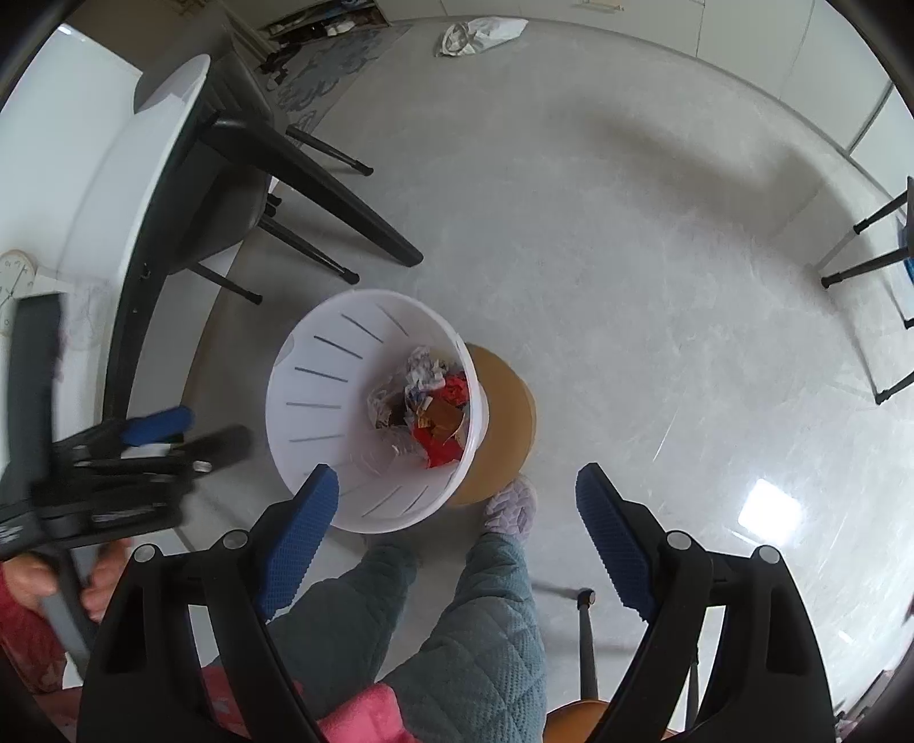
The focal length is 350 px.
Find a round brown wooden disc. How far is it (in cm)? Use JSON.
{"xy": [508, 412], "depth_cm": 59.8}
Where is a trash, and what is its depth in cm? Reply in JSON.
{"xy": [429, 406], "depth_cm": 48.4}
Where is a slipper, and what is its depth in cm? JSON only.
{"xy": [510, 505], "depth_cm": 75.0}
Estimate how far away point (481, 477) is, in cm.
59.5
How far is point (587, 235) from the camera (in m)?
0.809
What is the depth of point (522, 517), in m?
0.745
